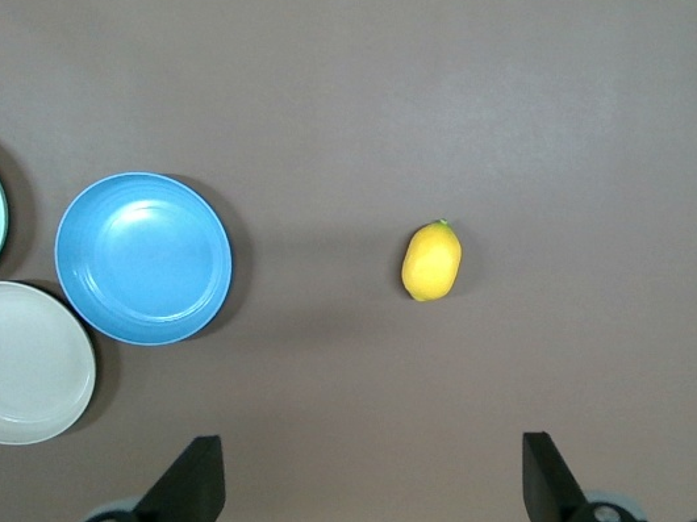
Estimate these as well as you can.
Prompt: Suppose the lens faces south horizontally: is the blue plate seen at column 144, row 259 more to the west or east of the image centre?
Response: East

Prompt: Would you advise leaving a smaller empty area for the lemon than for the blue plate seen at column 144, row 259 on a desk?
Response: Yes

